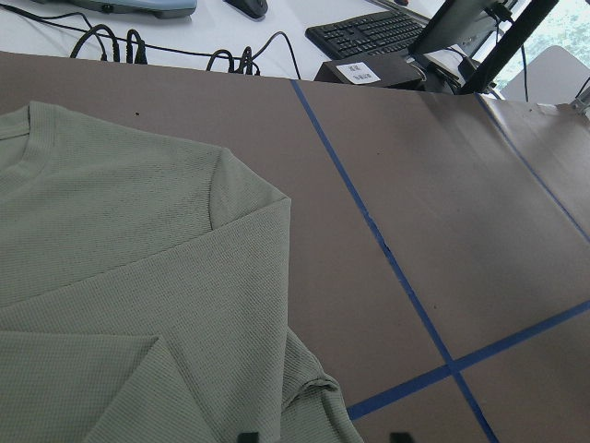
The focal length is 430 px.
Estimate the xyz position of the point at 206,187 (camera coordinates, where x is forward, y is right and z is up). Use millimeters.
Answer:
(403, -84, 34)

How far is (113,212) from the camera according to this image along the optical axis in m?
0.347

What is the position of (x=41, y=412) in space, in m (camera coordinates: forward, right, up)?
(0.249, -0.148, -0.110)

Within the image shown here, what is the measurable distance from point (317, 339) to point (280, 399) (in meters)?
0.061

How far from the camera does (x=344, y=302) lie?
39.0cm

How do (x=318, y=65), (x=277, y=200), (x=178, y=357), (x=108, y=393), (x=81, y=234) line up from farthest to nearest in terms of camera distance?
(x=318, y=65) → (x=277, y=200) → (x=81, y=234) → (x=178, y=357) → (x=108, y=393)

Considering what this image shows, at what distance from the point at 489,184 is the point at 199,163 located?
1.417ft

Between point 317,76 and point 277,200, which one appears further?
point 317,76

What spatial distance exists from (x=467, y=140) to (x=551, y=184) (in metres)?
0.170

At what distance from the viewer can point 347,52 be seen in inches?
34.63

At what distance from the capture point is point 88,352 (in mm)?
277

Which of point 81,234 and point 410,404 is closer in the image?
point 81,234

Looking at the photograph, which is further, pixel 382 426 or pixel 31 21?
pixel 31 21

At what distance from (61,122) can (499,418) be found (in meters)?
0.470

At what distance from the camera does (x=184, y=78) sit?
1.593ft

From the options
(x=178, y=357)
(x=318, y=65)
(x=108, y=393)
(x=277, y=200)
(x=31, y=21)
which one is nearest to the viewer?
(x=108, y=393)

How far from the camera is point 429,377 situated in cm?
37.8

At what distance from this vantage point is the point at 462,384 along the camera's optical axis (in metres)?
0.388

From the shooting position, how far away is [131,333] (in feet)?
0.975

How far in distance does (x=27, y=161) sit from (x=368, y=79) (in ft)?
1.809

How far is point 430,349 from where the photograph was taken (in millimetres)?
397

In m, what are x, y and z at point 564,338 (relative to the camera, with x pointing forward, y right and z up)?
(0.487, 0.307, -0.130)

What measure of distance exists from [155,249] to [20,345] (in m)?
0.113
